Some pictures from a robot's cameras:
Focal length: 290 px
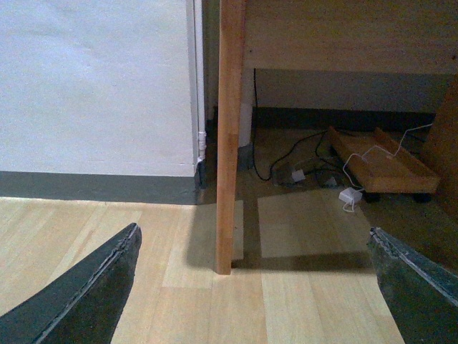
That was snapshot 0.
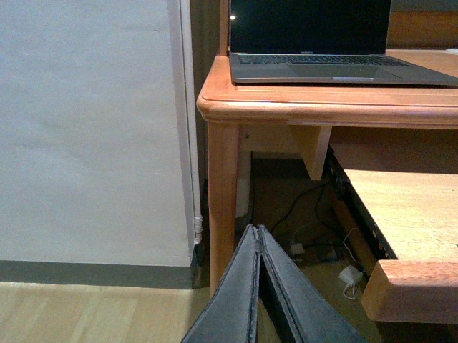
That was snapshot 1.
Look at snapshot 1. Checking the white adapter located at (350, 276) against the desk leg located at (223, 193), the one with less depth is the desk leg.
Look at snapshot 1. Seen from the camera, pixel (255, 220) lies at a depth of 127.1 cm.
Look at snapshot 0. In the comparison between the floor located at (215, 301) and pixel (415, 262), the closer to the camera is pixel (415, 262).
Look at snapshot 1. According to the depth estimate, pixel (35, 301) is 91.1 cm from the camera.
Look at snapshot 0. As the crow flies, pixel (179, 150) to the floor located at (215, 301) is 45.8 cm.
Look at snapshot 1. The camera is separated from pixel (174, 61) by 59.3 cm.
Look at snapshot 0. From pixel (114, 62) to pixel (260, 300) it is 70.3 cm.
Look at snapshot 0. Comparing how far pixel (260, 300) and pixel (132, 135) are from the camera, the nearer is pixel (260, 300).
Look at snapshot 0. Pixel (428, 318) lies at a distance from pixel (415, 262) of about 1.4 cm.
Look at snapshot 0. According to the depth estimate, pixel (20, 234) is 83.3 cm from the camera.
